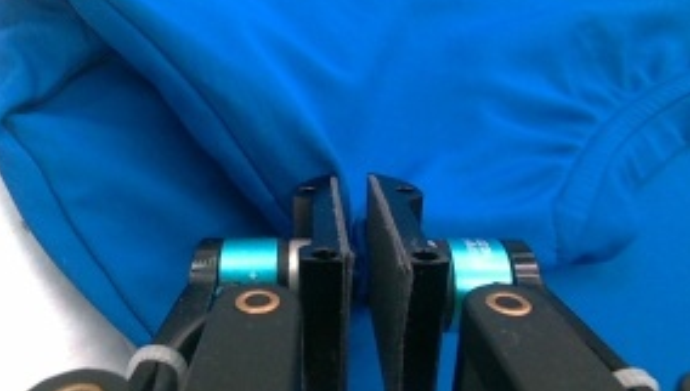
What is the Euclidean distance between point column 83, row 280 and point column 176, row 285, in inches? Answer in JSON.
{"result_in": 0.7}
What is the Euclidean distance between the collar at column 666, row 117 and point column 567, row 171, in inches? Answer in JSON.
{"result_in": 2.2}
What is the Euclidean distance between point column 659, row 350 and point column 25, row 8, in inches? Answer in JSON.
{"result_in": 7.1}
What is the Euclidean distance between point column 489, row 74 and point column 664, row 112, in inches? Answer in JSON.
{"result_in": 2.6}
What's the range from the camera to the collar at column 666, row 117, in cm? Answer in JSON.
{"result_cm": 18.7}
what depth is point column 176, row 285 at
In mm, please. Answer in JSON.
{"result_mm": 97}
